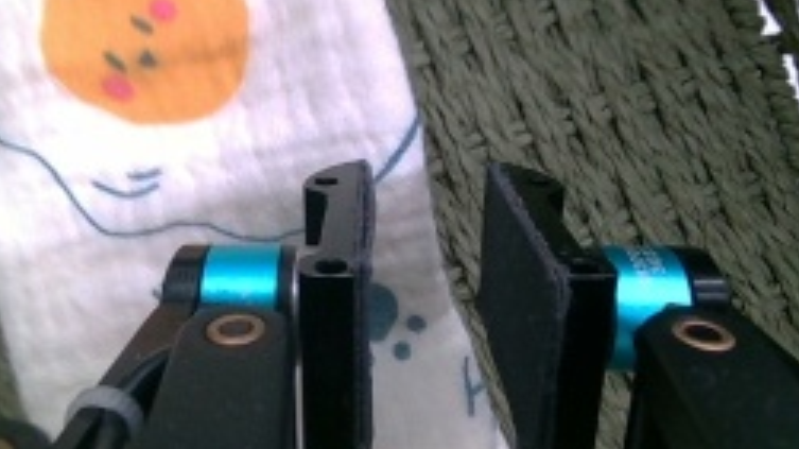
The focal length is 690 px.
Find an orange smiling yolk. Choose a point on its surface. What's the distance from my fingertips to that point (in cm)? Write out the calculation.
Where the fingertips would meet: pixel (423, 225), depth ≈ 11.2 cm
Orange smiling yolk: pixel (148, 7), depth ≈ 13.8 cm
Forward = object depth - fingertip depth = 13.8 - 11.2 = 2.6 cm
Right of the fingertips ≈ -5.3 cm
Down from the fingertips ≈ -4.2 cm
Straight-line distance = √(forward² + right² + down²) = √(2.6² + (-5.3)² + (-4.2)²) = 7.2 cm
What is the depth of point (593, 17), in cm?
15.0
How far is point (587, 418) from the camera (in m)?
0.08
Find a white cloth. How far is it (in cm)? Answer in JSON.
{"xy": [173, 62], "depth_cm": 13.8}
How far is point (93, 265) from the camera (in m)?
0.13
